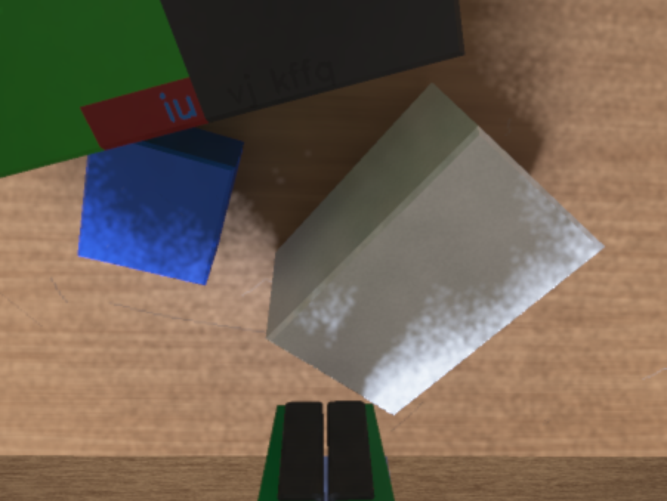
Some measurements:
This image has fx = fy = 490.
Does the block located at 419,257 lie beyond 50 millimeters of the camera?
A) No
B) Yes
B) Yes
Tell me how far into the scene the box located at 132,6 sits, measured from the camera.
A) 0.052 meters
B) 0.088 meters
A) 0.052 meters
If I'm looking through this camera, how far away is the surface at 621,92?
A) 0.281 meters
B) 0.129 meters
B) 0.129 meters
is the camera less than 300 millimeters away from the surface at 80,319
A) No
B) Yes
B) Yes
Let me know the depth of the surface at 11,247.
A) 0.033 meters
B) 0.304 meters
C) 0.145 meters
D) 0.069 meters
C) 0.145 meters
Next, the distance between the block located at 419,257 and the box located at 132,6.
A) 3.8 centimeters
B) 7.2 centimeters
B) 7.2 centimeters
